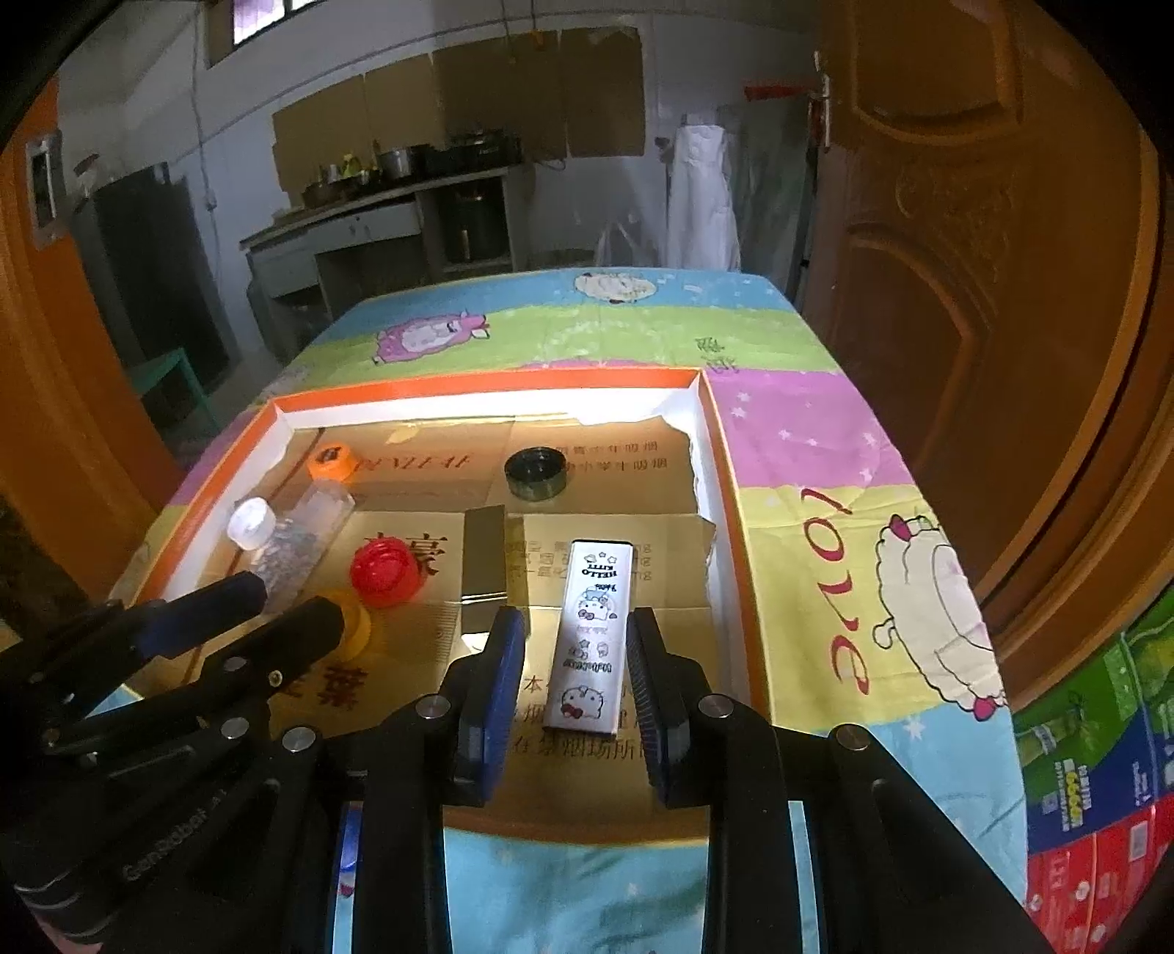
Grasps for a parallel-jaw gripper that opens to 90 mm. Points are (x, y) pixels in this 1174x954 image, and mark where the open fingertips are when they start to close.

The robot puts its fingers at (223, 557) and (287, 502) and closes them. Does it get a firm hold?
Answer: Yes

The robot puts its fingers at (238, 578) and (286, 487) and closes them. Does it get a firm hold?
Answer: Yes

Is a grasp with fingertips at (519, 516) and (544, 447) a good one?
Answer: Yes

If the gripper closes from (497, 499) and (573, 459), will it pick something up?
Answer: Yes

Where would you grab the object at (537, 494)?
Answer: [[487, 489], [587, 470]]

